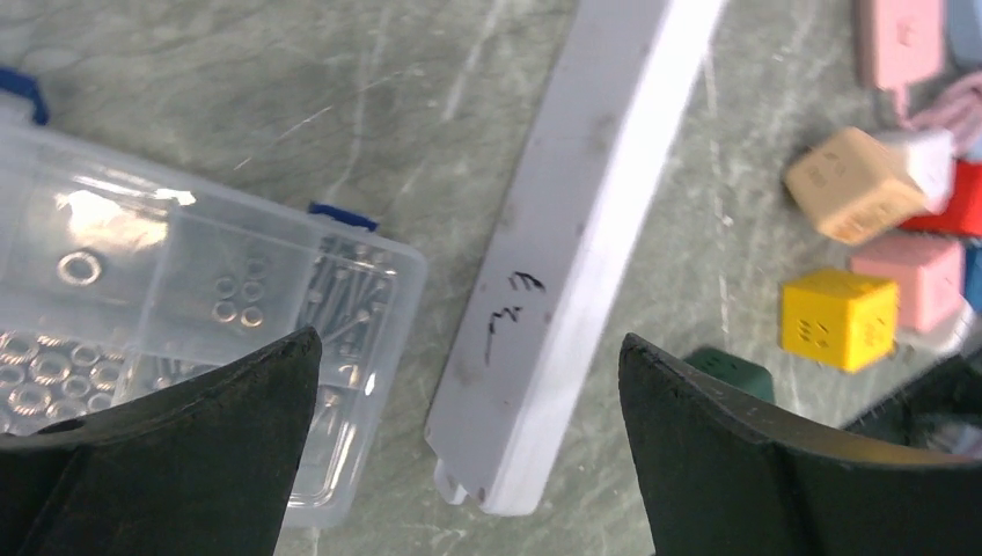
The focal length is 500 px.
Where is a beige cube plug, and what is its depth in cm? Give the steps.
Location: (854, 190)
Endpoints: (824, 143), (882, 230)
Span in pixels = √((882 − 824)² + (230 − 143)²) = 105 px
Physical span ≈ 7.6 cm
Distance from the camera = focal length × physical span ÷ span in pixels = 500 × 7.6 ÷ 105 = 36.2 cm
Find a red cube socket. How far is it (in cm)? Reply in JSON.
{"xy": [959, 220], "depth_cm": 41.8}
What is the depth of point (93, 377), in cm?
20.7
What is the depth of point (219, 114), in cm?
21.5
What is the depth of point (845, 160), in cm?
34.3
